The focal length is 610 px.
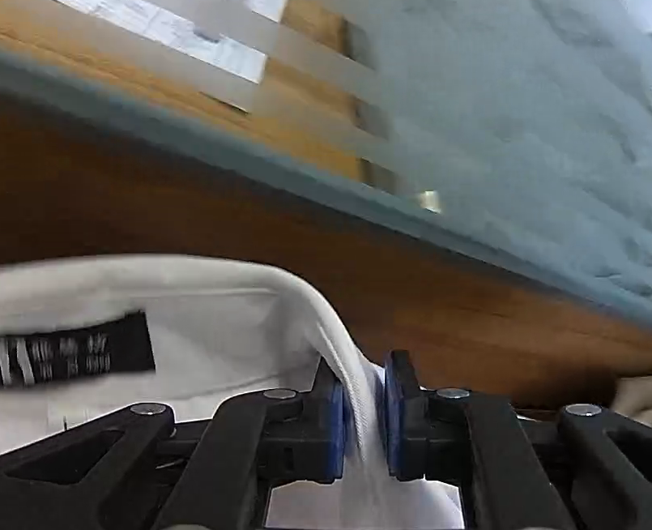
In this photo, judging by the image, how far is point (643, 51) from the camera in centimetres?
17.3

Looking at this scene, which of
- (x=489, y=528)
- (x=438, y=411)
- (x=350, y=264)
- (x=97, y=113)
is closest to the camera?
(x=489, y=528)

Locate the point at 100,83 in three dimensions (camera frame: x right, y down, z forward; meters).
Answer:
(-0.066, -0.051, 0.161)

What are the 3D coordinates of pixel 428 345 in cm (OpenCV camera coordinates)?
(5.4, 4.3, 31.7)

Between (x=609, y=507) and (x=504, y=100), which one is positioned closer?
(x=609, y=507)

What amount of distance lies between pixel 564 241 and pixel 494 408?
0.191 m

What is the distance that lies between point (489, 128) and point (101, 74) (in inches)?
4.95

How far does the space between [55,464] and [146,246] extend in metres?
0.139

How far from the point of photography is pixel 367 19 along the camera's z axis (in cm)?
15.6

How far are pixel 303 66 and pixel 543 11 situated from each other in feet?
0.237

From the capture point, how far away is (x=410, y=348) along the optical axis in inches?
12.44

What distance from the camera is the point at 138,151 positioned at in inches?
6.92

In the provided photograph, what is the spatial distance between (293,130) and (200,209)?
1.68 inches

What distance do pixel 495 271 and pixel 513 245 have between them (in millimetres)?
14

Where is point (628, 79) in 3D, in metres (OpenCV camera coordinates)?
(0.103, -0.063, 0.183)

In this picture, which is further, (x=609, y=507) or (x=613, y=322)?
(x=613, y=322)

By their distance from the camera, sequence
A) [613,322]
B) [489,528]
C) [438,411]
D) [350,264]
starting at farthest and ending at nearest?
1. [613,322]
2. [350,264]
3. [438,411]
4. [489,528]

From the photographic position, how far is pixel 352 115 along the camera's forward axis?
0.609ft

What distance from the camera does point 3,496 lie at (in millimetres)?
68

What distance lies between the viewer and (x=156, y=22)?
149 mm

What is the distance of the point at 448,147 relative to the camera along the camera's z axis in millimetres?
202

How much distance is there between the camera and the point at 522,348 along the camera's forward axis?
1.140 feet

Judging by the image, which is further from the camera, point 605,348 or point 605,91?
point 605,348
